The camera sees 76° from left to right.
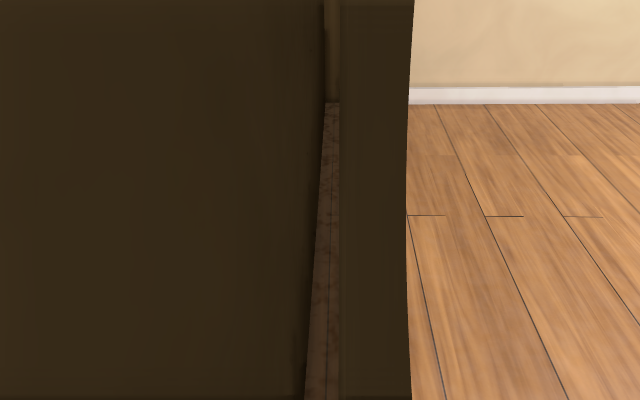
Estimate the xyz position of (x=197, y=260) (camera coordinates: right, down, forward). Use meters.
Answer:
(-0.067, 0.033, 0.225)

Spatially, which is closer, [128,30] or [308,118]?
[128,30]

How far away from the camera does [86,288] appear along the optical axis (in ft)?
0.413

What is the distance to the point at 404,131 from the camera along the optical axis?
0.066 feet

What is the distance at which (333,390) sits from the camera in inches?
38.52

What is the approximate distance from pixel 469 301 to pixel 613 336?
0.362m

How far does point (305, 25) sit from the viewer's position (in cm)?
93.5

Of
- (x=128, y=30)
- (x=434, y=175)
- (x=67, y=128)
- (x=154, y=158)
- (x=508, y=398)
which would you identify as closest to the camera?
(x=67, y=128)

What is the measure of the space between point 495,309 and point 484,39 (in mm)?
1547

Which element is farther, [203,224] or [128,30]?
[203,224]

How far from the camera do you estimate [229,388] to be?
29.4cm

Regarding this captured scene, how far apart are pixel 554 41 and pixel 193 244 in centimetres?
245.1

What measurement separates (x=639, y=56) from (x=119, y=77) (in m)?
2.757

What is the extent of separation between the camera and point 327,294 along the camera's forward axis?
1217 millimetres

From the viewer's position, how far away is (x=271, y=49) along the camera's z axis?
0.467 m

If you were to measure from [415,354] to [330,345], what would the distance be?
0.218 m

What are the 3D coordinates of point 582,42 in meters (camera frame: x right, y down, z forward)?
(1.357, -0.814, 2.128)

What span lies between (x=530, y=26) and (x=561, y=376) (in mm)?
1776

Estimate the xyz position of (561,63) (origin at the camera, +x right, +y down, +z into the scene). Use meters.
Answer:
(1.288, -0.728, 2.194)

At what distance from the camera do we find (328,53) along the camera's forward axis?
2.212 meters

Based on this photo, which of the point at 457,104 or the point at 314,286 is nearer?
the point at 314,286

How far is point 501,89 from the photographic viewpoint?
7.413 ft

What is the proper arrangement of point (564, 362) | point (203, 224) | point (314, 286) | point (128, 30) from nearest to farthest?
point (128, 30)
point (203, 224)
point (564, 362)
point (314, 286)
